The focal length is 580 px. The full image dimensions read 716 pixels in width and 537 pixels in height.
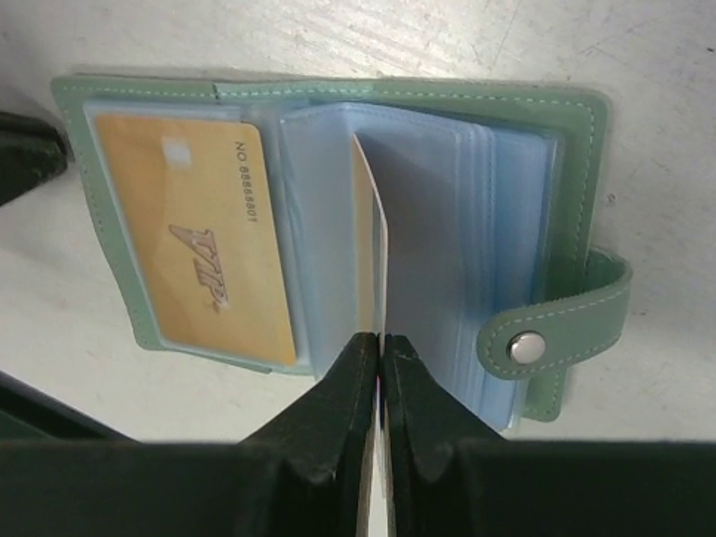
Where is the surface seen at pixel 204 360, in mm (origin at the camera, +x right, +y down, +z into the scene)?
(-60, 36, 233)

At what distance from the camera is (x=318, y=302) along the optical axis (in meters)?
0.188

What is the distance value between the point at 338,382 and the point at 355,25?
0.294 ft

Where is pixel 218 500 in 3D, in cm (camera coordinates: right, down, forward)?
(-0.8, 1.3, 3.2)

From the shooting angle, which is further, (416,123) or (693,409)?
(693,409)

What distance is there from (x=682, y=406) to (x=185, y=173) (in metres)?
0.166

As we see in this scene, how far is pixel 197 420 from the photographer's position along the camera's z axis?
25.7 cm

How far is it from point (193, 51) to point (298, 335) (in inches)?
3.67

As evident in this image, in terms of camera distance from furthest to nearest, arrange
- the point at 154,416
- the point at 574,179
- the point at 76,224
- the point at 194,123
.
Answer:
1. the point at 154,416
2. the point at 76,224
3. the point at 194,123
4. the point at 574,179

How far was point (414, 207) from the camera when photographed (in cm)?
15.4

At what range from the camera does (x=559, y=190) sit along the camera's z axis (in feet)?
0.476

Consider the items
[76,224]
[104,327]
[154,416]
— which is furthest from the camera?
[154,416]

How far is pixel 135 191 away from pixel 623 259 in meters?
0.148

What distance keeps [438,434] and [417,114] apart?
0.288ft

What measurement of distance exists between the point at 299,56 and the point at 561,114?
69 millimetres

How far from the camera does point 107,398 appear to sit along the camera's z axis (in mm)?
271

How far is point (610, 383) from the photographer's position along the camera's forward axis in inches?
6.87

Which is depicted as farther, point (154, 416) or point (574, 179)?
point (154, 416)

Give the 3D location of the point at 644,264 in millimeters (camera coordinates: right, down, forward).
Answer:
(76, -1, 151)

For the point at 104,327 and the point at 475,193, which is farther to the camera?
the point at 104,327

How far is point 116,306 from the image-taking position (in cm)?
23.3

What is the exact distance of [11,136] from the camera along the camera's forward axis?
178 millimetres

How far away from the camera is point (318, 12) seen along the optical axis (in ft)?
0.478
